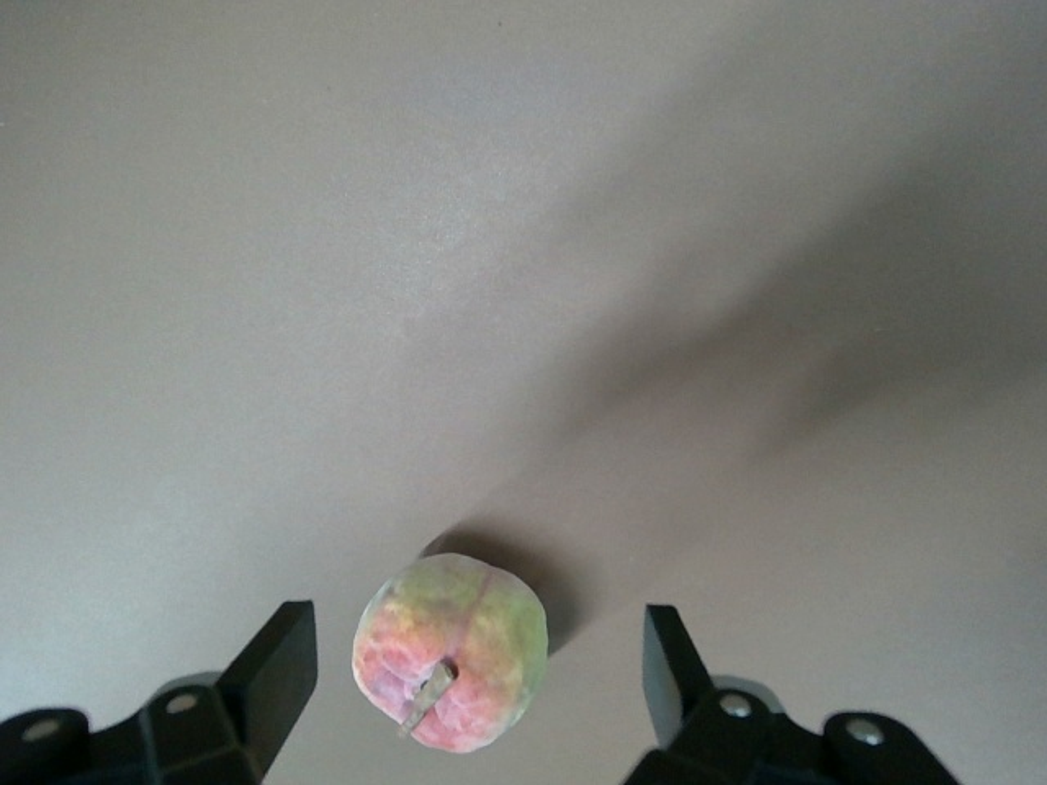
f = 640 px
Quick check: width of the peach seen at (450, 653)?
7.0 centimetres
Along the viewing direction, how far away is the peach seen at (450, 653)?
21.9 centimetres
